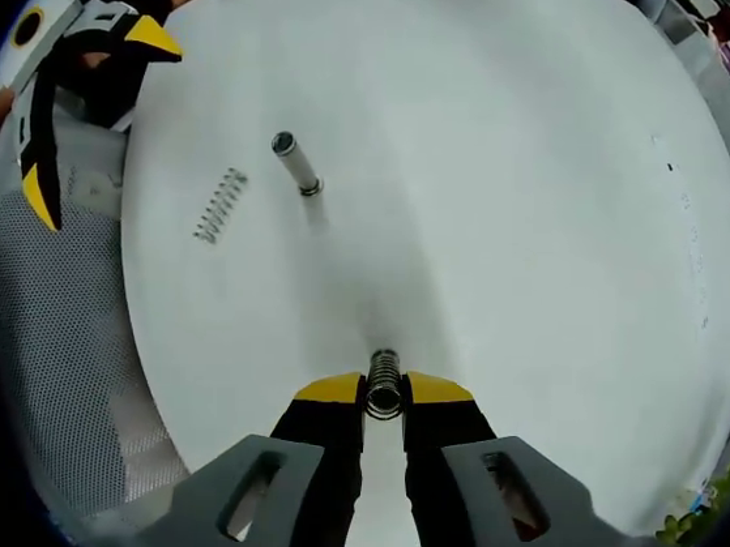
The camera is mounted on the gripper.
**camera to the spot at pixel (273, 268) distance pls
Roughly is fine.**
around 16cm

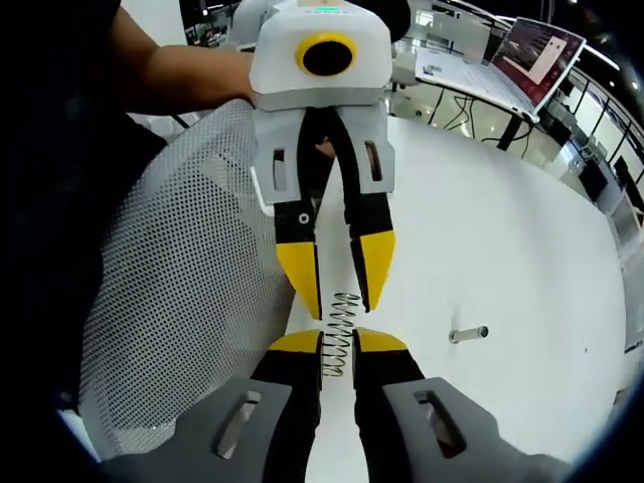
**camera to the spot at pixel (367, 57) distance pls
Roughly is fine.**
around 8cm

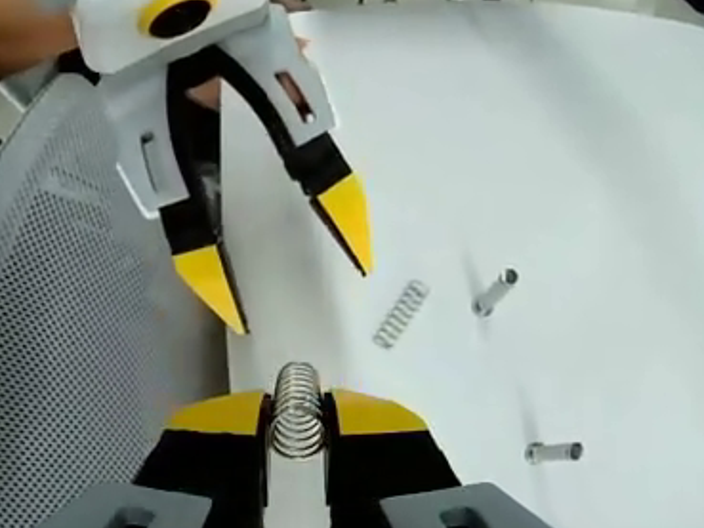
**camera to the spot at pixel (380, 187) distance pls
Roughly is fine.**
around 34cm

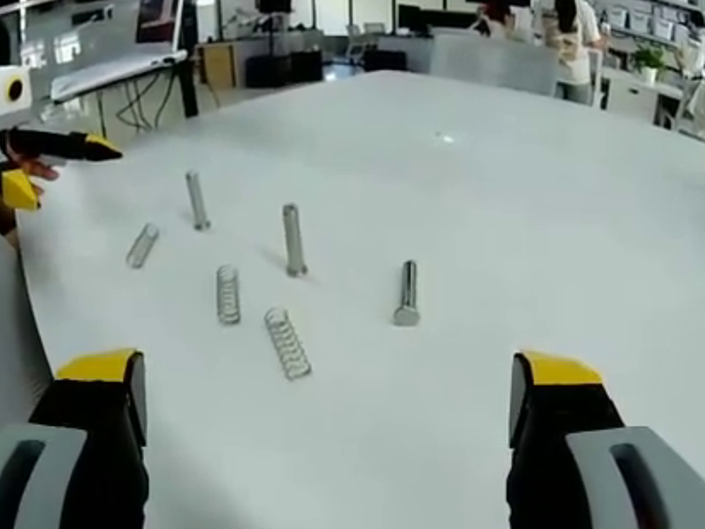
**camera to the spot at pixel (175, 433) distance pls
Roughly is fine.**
around 17cm

